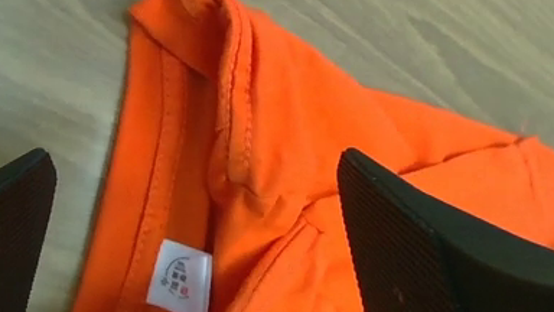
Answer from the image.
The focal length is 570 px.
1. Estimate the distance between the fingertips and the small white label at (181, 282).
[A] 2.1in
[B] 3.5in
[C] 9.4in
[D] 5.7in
B
